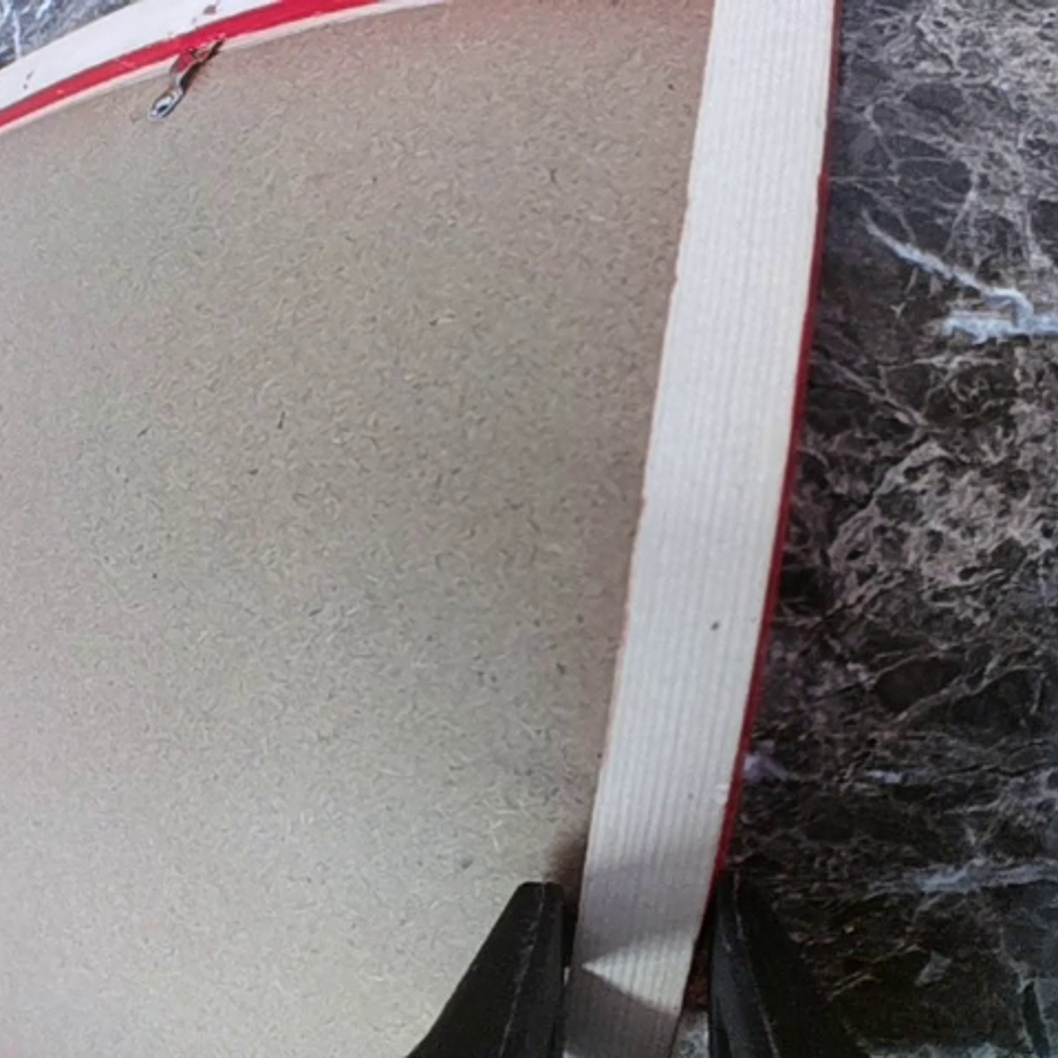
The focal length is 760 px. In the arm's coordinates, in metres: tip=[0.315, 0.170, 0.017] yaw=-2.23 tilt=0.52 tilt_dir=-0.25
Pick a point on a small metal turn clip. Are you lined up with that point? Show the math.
Small metal turn clip: pixel (197, 56)
Going straight down, the gripper lands at: (644, 901)
Error right in the picture ≈ -0.102 m
Error up in the picture ≈ 0.160 m
Picture right, in the arm's axes = (cos(yaw), sin(yaw)) = (cos(-2.23), sin(-2.23)) = (-0.612, -0.790)
Picture up, in the arm's axes = (-sin(yaw), cos(yaw)) = (0.790, -0.612)
Move = error right × picture right + error up × picture up = -0.102 × (-0.612, -0.790) + 0.160 × (0.790, -0.612) = (0.189, -0.017) m
Target = tip + move = (0.315, 0.170) + (0.189, -0.017) = (0.504, 0.153) m
Distance to move = √(0.189² + (-0.017)²) = 0.190 m
Lined up (within 0.02 m)? 0.190 ≥ 0.02, so no
